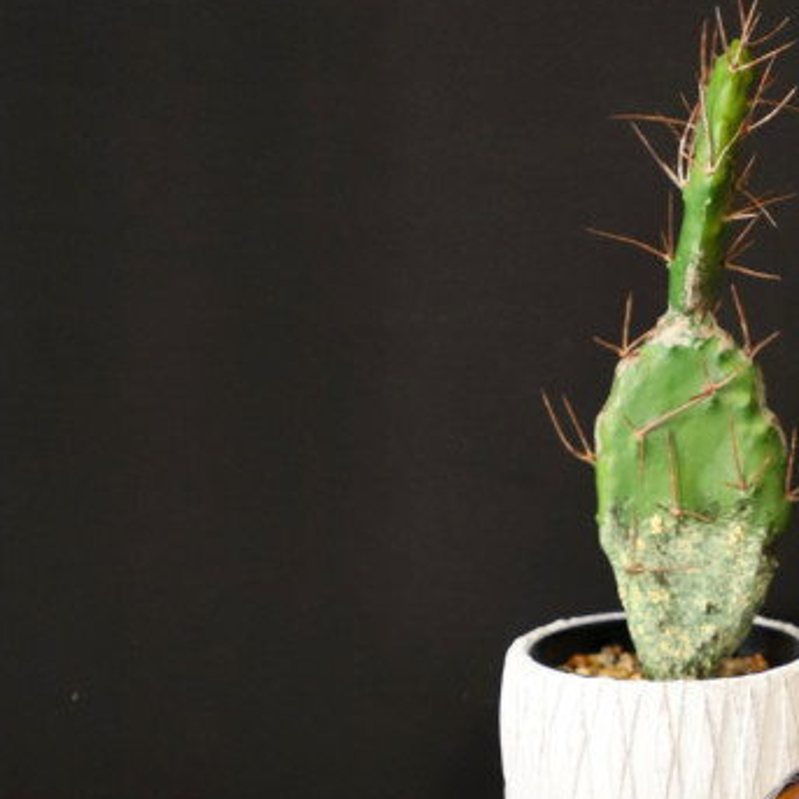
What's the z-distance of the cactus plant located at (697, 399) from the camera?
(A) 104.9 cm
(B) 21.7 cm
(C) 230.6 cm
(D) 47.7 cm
A
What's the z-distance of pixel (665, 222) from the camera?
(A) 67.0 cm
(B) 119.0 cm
B
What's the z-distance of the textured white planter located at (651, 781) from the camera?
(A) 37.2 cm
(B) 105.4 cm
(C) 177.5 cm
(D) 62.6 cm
B
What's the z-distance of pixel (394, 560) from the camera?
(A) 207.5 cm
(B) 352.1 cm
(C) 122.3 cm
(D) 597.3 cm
C
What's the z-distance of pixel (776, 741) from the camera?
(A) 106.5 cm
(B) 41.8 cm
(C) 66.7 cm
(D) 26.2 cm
A
